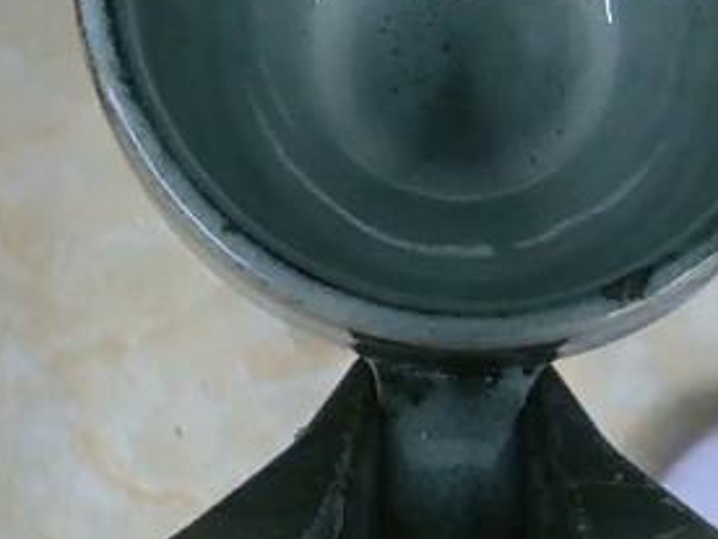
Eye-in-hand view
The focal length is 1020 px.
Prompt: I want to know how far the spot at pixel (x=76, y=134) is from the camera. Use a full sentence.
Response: From where the picture was taken, the spot at pixel (x=76, y=134) is about 238 mm away.

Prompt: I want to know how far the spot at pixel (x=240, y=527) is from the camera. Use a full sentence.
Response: From where the picture was taken, the spot at pixel (x=240, y=527) is about 88 mm away.

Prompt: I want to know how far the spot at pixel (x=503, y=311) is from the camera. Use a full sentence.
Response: From where the picture was taken, the spot at pixel (x=503, y=311) is about 105 mm away.

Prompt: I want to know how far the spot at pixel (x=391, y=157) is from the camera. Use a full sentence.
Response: From where the picture was taken, the spot at pixel (x=391, y=157) is about 135 mm away.

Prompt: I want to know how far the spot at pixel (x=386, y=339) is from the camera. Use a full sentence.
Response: From where the picture was taken, the spot at pixel (x=386, y=339) is about 105 mm away.

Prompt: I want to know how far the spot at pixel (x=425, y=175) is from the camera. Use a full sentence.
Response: From where the picture was taken, the spot at pixel (x=425, y=175) is about 135 mm away.

